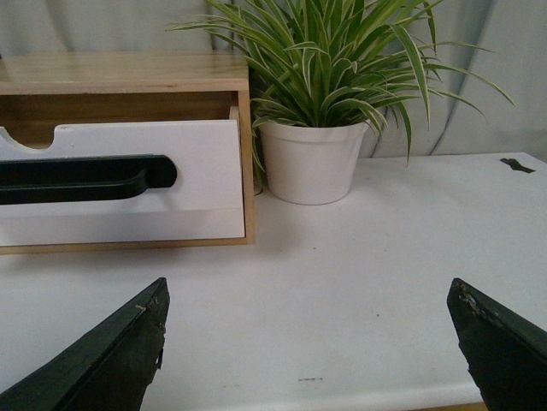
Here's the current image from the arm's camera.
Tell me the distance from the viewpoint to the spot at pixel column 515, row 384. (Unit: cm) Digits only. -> 7.6
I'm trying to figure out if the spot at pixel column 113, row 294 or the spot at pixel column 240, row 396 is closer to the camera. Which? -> spot at pixel column 240, row 396
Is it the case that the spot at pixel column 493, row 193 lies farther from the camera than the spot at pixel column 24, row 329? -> Yes.
